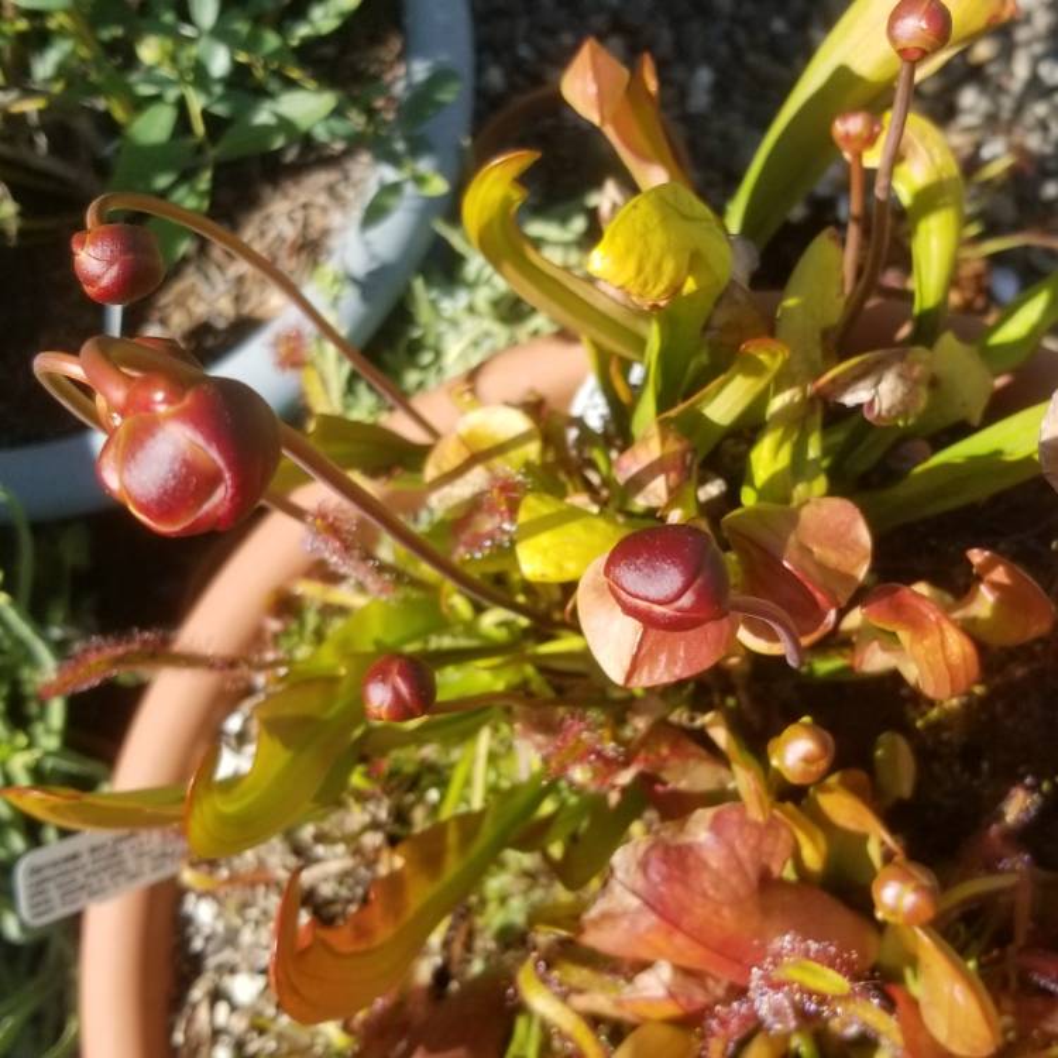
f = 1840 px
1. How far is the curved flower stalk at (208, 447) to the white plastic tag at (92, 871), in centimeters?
My estimate is 25.7 cm.
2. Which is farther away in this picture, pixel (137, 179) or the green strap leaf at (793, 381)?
The more distant is pixel (137, 179).
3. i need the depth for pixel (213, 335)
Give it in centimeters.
Its depth is about 73.9 cm.
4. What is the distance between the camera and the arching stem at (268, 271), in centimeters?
The depth is 48.7 cm.
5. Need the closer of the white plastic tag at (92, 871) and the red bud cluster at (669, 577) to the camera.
The red bud cluster is closer to the camera.
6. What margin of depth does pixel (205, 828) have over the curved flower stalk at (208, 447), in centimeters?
Close to 11.0 cm.
